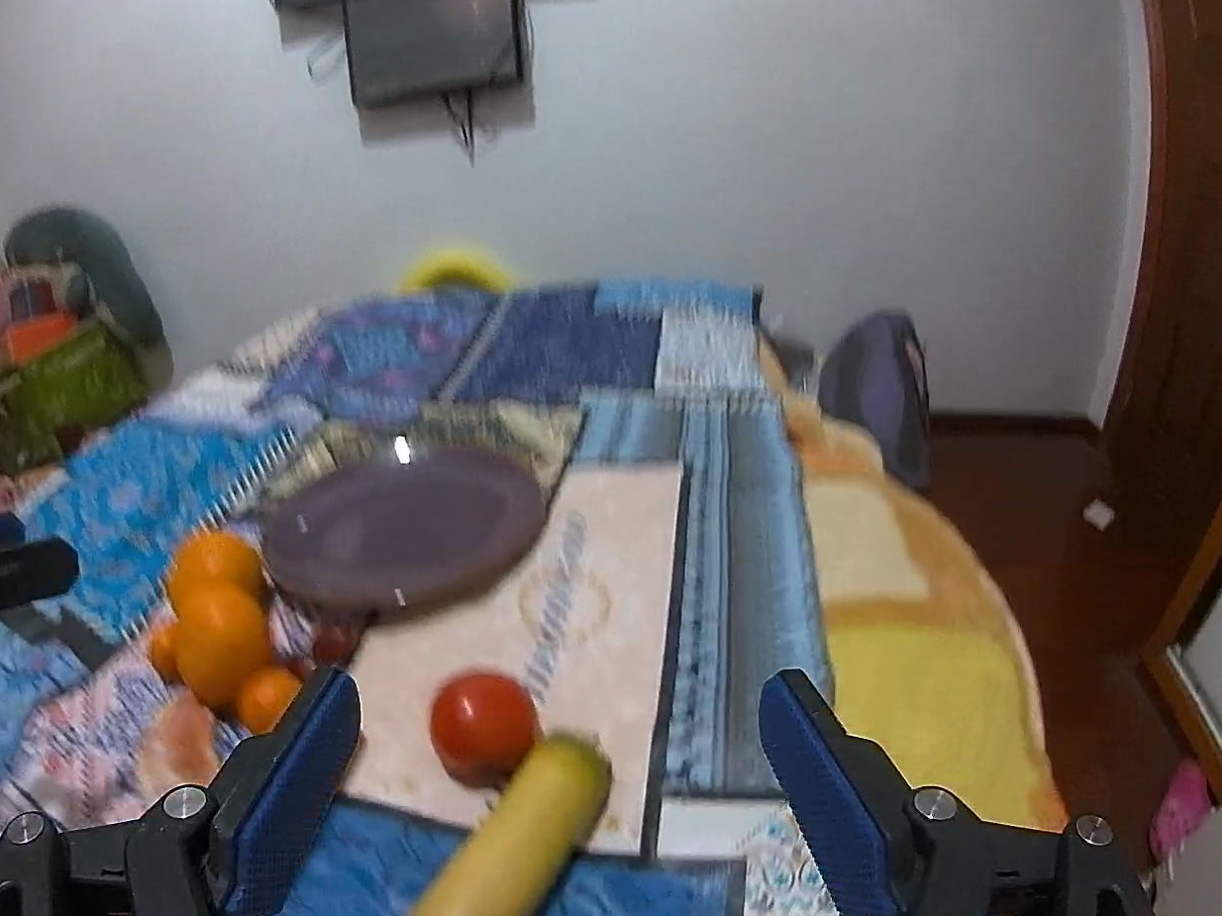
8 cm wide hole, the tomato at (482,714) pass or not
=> yes
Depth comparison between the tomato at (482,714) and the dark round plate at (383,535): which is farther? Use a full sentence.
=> Of the tomato at (482,714) and the dark round plate at (383,535), the one sitting further away is the dark round plate.
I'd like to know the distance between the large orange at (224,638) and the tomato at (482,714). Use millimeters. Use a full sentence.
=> The segment joining the large orange at (224,638) and the tomato at (482,714) has a length of 137 mm.
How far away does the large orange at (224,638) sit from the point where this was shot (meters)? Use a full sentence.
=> From the viewpoint of this photo, the large orange at (224,638) is 0.268 m away.
